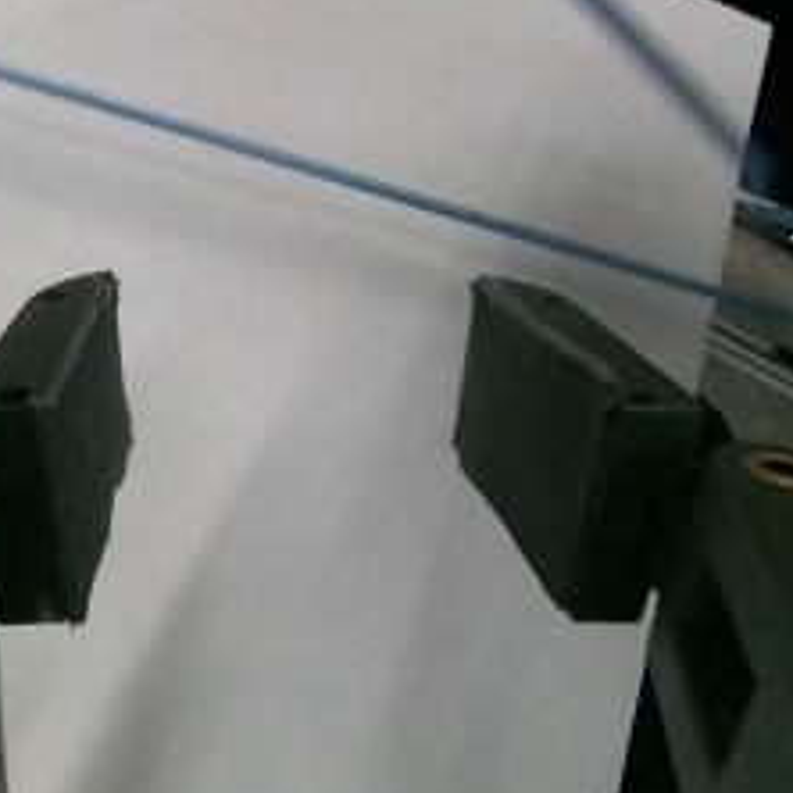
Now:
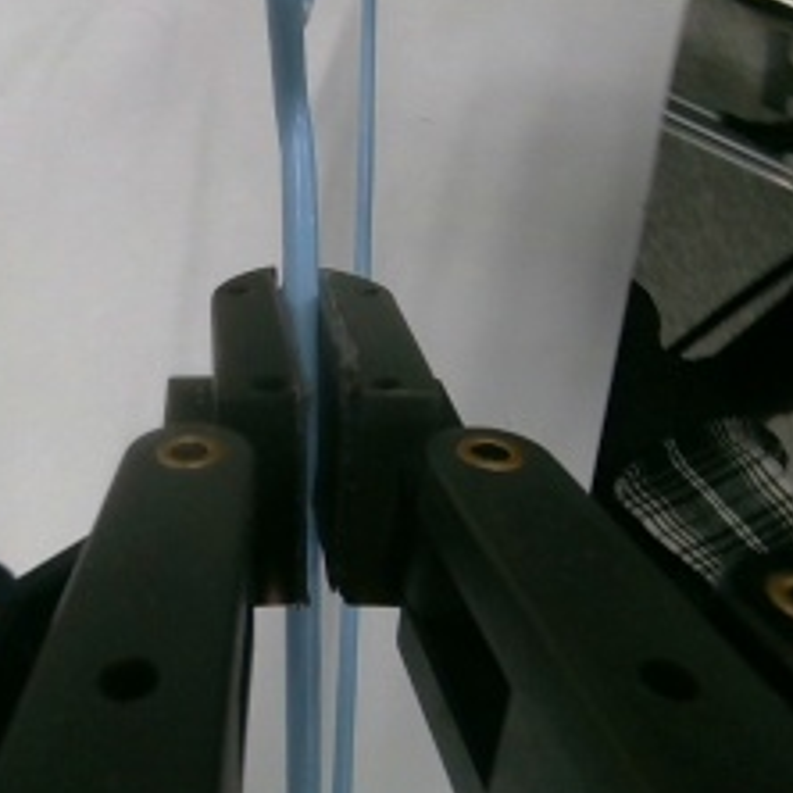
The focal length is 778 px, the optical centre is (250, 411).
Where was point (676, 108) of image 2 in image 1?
[724, 334]
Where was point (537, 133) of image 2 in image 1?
[594, 178]
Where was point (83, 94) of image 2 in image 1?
[95, 54]
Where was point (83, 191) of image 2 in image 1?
[71, 131]
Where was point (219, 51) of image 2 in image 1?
[250, 48]
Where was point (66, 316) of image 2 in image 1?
[14, 237]
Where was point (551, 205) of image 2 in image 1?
[610, 243]
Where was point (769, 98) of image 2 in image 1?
out of view
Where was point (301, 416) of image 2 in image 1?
on the gripper
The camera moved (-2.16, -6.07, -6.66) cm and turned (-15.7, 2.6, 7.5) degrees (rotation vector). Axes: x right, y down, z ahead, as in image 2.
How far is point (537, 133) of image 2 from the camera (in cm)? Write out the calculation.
Match in image 1: (594, 178)
Lens distortion: small
Without the rotation = (594, 178) rotated by (15.7, -2.6, -7.5) degrees = (545, -123)
Parallax in y = -123 - 133 = -256 px
Pixels from centre = -123 - 411 = -534 px
Depth = (focal length · move down - pixels from centre · move ahead) / parallax = (778 · (-6.07) - (-534) · (-6.66)) / (-256) = (-4722.46 - 3556.44) / (-256) = -8278.9 / (-256) = 32.3 cm
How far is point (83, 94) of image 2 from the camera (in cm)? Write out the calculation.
Match in image 1: (95, 54)
Lens distortion: small
Without the rotation = (95, 54) rotated by (15.7, -2.6, -7.5) degrees = (-46, -223)
Parallax in y = -223 - 94 = -317 px
Pixels from centre = -223 - 411 = -634 px
Depth = (focal length · move down - pixels from centre · move ahead) / parallax = (778 · (-6.07) - (-634) · (-6.66)) / (-317) = (-4722.46 - 4222.44) / (-317) = -8944.9 / (-317) = 28.2 cm
